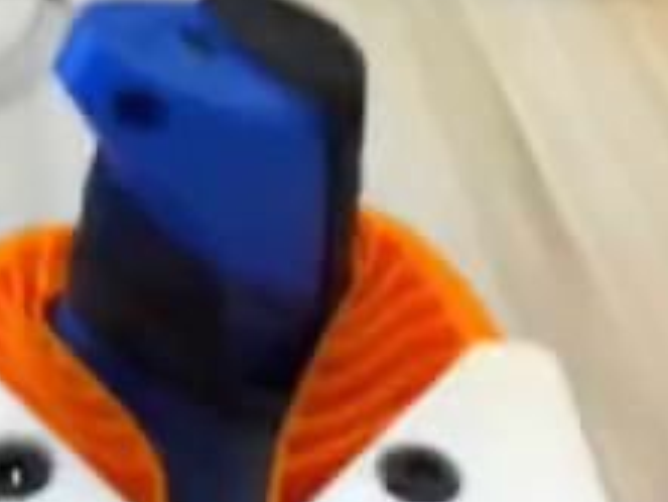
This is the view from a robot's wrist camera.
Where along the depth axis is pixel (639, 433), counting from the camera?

Around 53.3 centimetres

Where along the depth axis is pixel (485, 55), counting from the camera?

Around 68.8 centimetres

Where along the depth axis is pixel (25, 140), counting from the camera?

Around 65.7 centimetres

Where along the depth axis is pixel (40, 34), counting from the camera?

Around 71.5 centimetres

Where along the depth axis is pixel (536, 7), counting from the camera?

Around 71.5 centimetres

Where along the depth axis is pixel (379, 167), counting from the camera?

Around 63.2 centimetres

